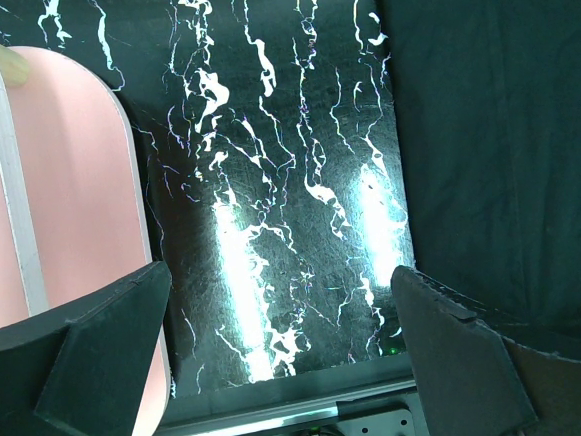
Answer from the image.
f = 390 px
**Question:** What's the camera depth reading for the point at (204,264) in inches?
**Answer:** About 15.0 inches from the camera.

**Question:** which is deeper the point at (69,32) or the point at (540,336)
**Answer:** The point at (69,32) lies farther out.

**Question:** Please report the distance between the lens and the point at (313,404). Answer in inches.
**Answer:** 15.9 inches.

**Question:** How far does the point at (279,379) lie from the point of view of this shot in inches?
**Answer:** 15.6 inches or so.

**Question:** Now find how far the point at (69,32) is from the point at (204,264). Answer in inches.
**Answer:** I get 9.9 inches.

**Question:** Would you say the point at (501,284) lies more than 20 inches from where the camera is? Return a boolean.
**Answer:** False

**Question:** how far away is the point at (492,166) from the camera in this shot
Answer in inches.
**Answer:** Estimated at 14.7 inches.

